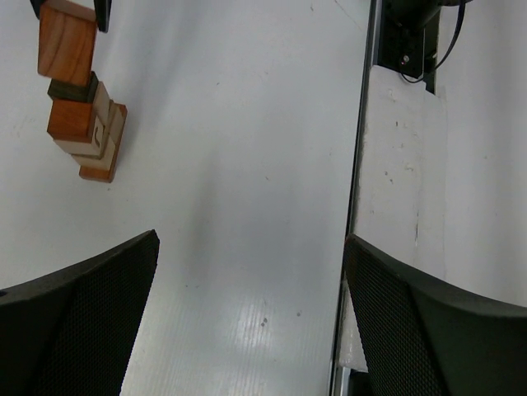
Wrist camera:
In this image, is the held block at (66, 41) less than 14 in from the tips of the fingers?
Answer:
yes
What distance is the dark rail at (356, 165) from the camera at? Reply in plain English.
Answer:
Estimated at 17 in.
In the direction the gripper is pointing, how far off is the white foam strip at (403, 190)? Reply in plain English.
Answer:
Close to 8 in.
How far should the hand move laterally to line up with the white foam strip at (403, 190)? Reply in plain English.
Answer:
That's 8 in right.
